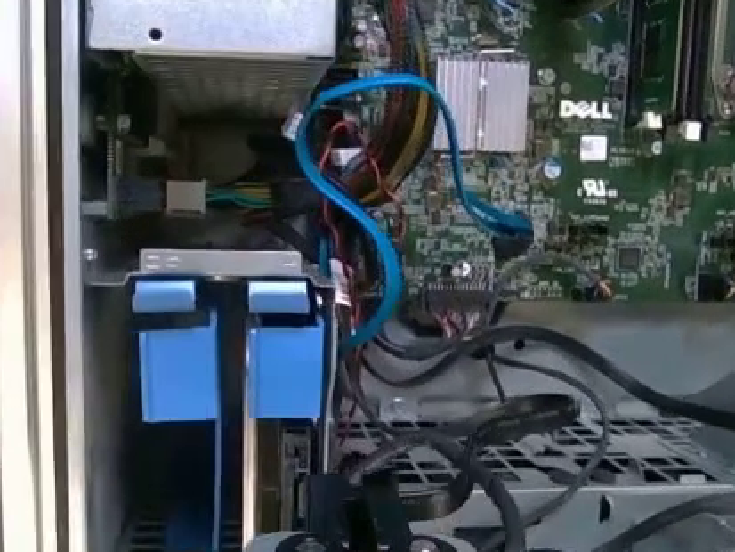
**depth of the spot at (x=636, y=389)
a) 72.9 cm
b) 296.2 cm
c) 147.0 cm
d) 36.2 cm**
d) 36.2 cm

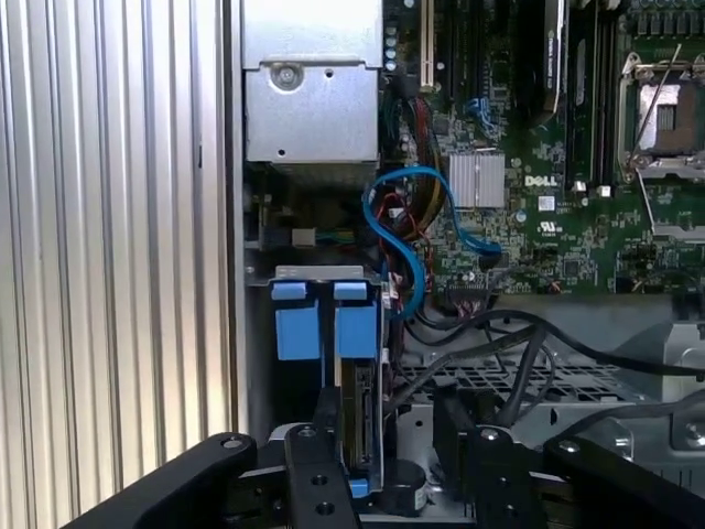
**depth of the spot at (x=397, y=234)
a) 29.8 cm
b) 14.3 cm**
a) 29.8 cm

